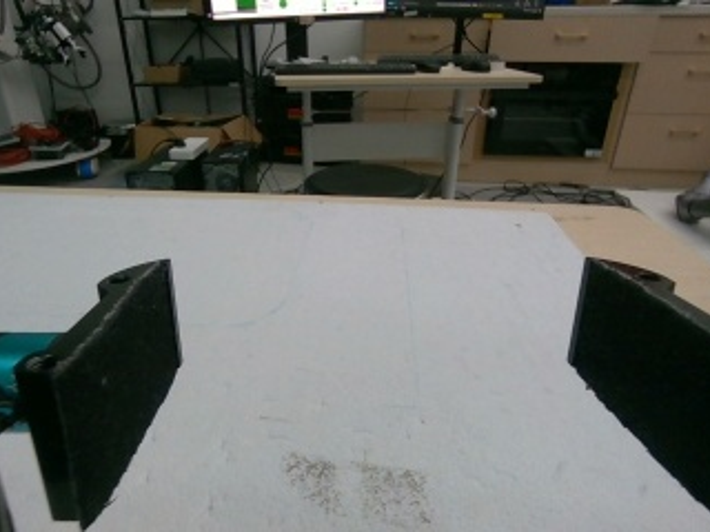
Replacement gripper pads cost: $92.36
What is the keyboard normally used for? Typing on a computer
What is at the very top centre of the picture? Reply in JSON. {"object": "monitor"}
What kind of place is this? A lab or workshop
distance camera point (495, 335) 0.26 m
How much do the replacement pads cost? The replacement gripper pads cost $92.36.
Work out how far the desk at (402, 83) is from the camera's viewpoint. 1.41 m
